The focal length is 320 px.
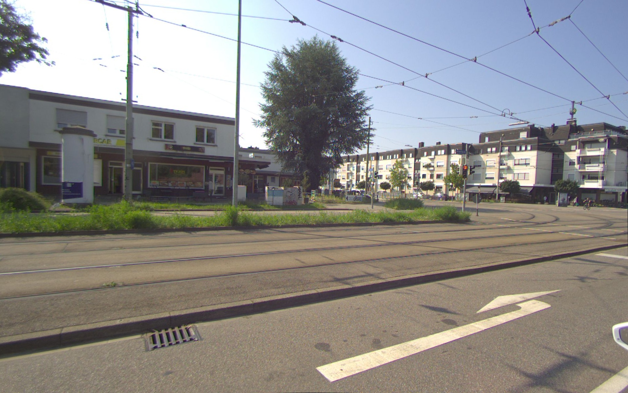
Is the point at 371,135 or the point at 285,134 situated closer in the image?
the point at 285,134

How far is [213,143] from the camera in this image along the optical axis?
2732cm

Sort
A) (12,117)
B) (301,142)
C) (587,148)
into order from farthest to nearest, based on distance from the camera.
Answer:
(587,148)
(301,142)
(12,117)

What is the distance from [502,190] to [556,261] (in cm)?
6651

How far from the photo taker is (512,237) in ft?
37.1

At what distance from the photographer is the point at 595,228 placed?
50.2ft

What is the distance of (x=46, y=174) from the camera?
76.9ft

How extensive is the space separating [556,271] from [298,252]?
214 inches

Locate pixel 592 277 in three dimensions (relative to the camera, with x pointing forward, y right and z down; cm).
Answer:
(625, 536, 146)

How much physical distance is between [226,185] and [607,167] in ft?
221

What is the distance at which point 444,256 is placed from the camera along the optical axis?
7.49m

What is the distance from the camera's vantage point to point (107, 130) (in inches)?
931

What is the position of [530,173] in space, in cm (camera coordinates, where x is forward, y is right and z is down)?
(6365, 4238, -474)

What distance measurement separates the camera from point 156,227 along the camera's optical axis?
9706 mm

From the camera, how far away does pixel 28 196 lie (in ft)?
52.4

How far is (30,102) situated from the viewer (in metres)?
21.3

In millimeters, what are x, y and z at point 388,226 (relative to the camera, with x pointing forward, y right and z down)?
(13295, 2987, 1077)

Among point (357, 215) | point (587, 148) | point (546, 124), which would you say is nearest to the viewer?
point (357, 215)

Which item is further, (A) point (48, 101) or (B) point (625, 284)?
(A) point (48, 101)

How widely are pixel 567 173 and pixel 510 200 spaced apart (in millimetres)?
13655

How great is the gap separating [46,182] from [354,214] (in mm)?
23320

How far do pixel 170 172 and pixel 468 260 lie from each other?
30.9 meters

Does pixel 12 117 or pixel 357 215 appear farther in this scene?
pixel 12 117
